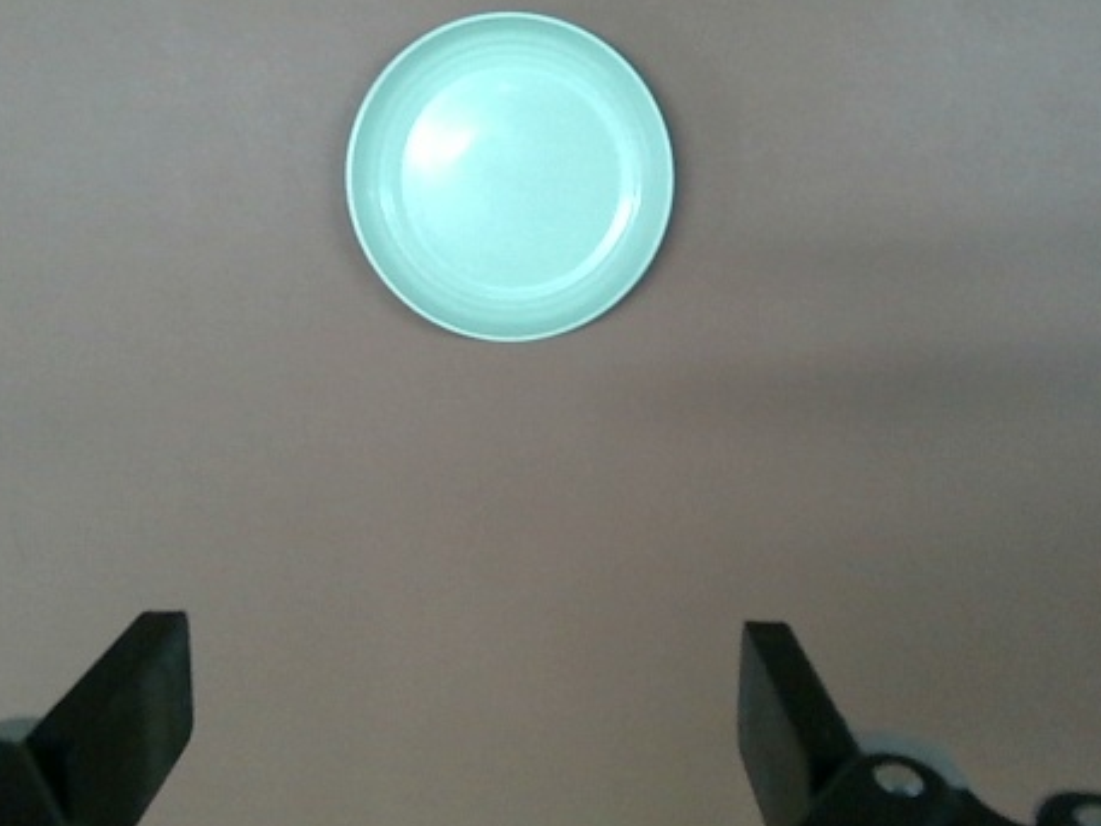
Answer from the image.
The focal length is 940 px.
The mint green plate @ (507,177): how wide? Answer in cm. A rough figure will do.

Looks like 20cm.

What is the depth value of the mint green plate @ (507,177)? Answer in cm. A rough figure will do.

Looks like 59cm.

